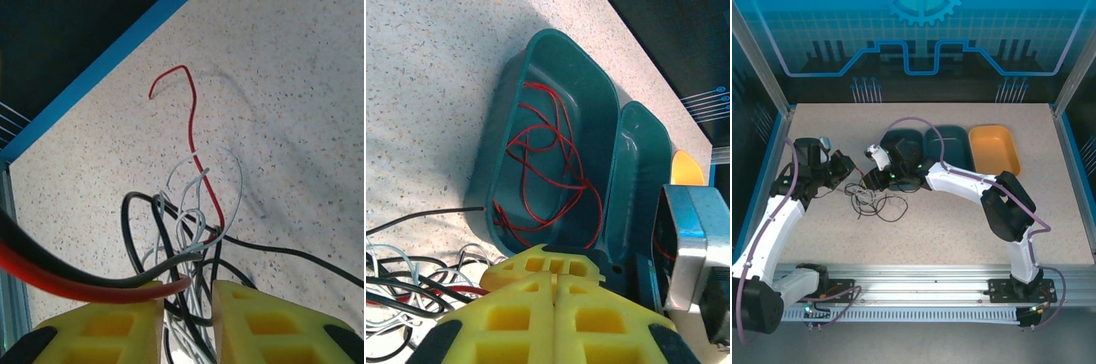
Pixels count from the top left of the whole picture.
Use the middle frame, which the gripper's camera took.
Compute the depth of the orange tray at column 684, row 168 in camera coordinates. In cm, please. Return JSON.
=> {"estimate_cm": 57.2}
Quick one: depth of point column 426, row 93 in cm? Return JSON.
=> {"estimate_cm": 27.9}
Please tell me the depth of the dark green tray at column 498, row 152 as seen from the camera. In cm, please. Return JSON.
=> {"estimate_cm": 25.6}
